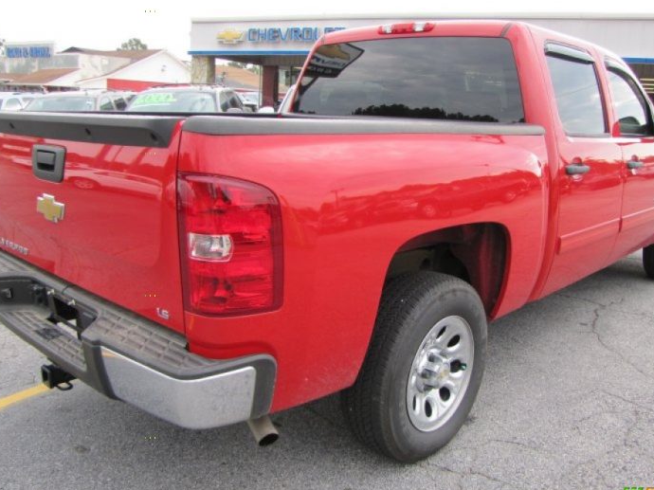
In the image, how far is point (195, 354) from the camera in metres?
1.96

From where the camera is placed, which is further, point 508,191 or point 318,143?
point 508,191

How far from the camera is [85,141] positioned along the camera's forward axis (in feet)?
7.34

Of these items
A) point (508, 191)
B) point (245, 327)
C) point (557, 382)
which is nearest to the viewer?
point (245, 327)

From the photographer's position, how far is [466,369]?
2856 millimetres

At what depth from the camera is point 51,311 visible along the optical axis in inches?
103

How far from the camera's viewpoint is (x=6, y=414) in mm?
3042

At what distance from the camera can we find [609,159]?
372 centimetres

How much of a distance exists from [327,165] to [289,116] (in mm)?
1859

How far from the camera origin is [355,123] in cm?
220

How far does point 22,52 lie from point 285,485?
227 feet

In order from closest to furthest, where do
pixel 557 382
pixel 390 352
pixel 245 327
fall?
pixel 245 327
pixel 390 352
pixel 557 382

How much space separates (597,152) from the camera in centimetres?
355

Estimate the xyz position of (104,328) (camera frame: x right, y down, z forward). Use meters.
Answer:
(-0.82, 0.31, 2.15)

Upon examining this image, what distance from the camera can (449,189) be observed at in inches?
97.3

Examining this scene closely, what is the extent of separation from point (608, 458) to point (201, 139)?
2380 millimetres

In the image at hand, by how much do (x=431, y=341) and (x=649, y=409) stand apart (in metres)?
1.50

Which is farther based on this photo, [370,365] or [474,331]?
[474,331]

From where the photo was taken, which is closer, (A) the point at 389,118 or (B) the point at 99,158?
(B) the point at 99,158

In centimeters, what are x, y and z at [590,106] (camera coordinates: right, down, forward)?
(172, -90, 378)

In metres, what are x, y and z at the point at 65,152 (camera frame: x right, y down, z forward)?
(-1.04, -0.37, 2.34)

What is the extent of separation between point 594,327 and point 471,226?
2199 millimetres

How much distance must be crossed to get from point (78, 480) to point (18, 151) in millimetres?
1480
